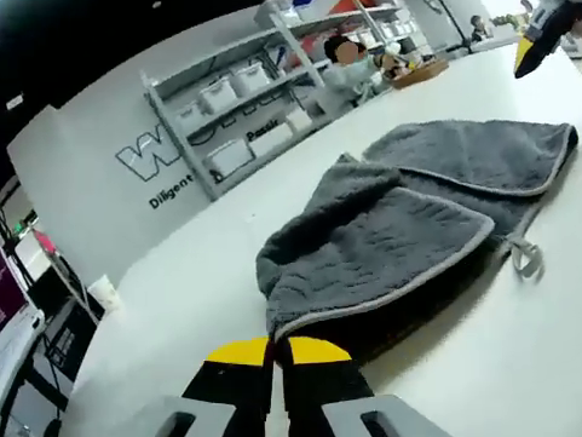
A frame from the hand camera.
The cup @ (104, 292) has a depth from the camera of 19.4in.
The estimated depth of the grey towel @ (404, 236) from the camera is 7.4in.
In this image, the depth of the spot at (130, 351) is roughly 11.4in.
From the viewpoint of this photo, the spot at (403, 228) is 7.8in away.
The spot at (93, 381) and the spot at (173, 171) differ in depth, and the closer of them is the spot at (93, 381).
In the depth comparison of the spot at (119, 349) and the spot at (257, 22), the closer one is the spot at (119, 349).
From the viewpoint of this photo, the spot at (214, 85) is 77.3in away.
